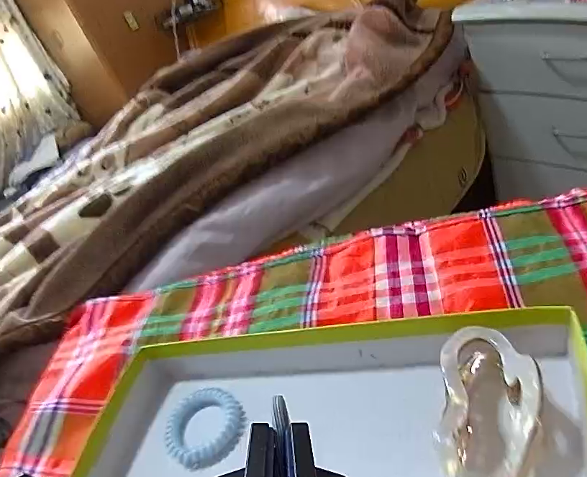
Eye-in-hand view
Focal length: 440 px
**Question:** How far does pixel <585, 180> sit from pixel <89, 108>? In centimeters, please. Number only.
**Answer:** 230.8

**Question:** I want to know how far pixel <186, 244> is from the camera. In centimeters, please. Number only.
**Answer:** 54.4

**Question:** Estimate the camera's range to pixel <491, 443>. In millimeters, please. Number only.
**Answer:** 147

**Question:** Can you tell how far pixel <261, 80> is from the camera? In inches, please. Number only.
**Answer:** 41.0

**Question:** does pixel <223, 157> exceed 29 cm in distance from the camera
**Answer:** Yes.

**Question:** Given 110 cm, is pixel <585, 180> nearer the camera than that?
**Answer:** Yes.

